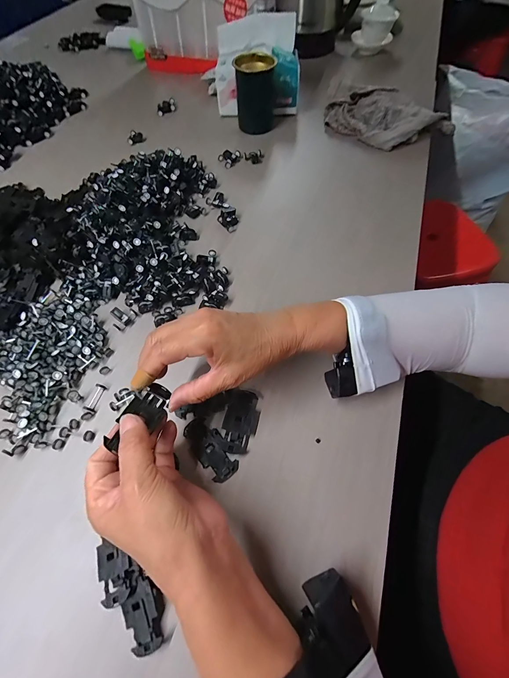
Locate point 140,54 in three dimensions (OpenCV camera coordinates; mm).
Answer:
(-287, -720, 732)

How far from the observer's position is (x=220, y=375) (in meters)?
0.248

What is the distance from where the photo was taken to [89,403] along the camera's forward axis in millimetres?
320

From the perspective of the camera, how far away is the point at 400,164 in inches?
21.21

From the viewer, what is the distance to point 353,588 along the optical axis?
0.795 feet

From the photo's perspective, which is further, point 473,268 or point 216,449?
point 473,268

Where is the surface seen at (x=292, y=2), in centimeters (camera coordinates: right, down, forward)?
(9.3, -82.4, 70.8)

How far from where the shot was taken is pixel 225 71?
0.545 meters

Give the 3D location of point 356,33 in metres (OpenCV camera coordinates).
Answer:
(0.252, -0.758, 0.718)

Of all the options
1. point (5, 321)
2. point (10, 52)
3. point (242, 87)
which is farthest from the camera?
point (10, 52)

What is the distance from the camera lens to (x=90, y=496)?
0.211m

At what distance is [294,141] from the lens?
563 mm

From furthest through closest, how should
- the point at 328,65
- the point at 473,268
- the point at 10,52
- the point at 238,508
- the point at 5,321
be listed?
the point at 10,52 → the point at 473,268 → the point at 328,65 → the point at 5,321 → the point at 238,508

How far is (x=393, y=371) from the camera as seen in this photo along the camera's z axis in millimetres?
295

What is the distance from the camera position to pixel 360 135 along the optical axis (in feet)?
1.761

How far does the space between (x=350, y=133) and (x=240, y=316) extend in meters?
0.513

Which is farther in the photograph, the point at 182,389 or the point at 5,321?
the point at 5,321

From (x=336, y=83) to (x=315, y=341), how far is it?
1.879 ft

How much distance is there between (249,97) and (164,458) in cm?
61.7

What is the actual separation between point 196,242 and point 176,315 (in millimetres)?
135

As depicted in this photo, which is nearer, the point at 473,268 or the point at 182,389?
the point at 182,389

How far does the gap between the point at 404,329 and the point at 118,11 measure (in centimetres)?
128.0

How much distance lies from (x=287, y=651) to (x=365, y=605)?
0.292 ft
